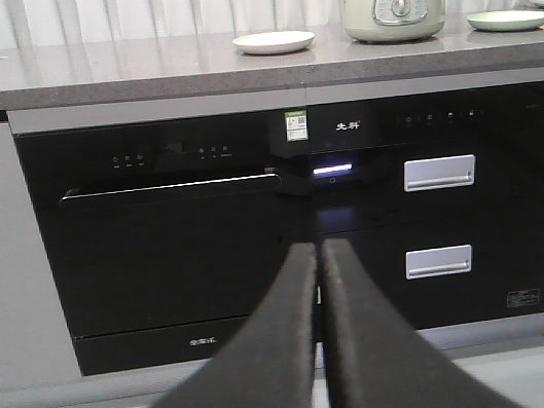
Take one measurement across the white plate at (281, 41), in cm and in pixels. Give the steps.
Real size ≈ 17.0 cm
Edge pixels: (237, 46), (312, 39)
Apparent size = √((312 − 237)² + (46 − 39)²) = 75 px
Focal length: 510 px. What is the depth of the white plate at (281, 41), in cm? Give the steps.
Depth = focal length × real size ÷ apparent size = 510 × 17.0 ÷ 75 = 115.6 cm
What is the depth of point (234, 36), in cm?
152.4
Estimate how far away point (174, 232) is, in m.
1.137
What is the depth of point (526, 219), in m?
1.245
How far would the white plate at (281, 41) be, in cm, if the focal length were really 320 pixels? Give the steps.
Depth = focal length × real size ÷ apparent size = 320 × 17.0 ÷ 75 = 72.5 cm
